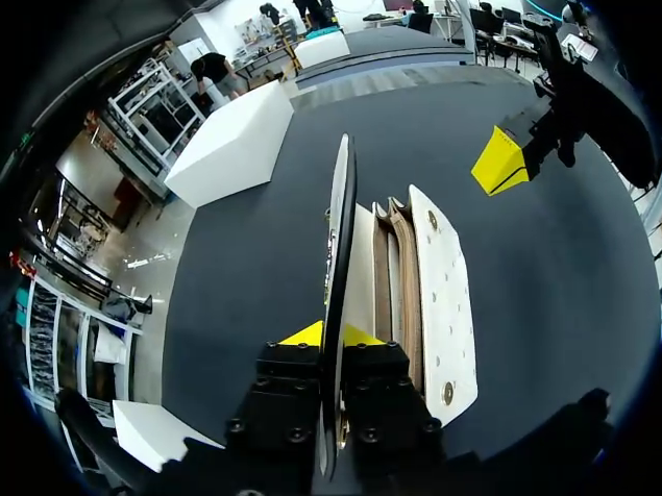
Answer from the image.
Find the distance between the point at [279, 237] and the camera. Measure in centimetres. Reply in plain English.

The z-distance from the camera to the point at [279, 237] is 40.9cm.

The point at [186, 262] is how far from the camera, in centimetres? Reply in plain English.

The camera is separated from the point at [186, 262] by 48.8cm.

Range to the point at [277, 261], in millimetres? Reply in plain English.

In this image, the depth of the point at [277, 261] is roughly 384mm.

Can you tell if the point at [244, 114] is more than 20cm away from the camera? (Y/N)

Y

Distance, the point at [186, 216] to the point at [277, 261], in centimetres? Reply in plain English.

The 3D distance between the point at [186, 216] and the point at [277, 261] comes to 261.1cm.

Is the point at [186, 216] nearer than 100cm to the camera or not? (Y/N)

N

